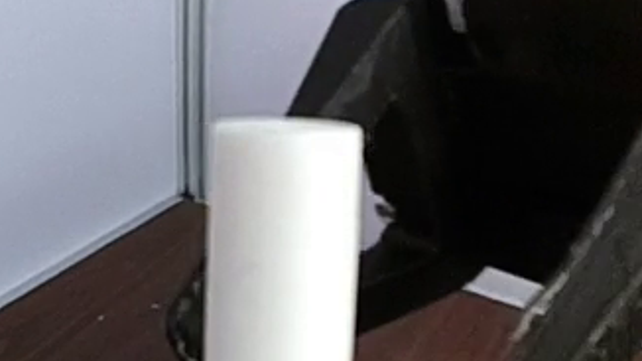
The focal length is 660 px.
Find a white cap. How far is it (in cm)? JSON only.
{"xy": [284, 186], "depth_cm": 5.9}
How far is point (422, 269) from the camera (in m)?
0.139
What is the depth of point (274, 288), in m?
0.061
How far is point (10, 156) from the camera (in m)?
0.666
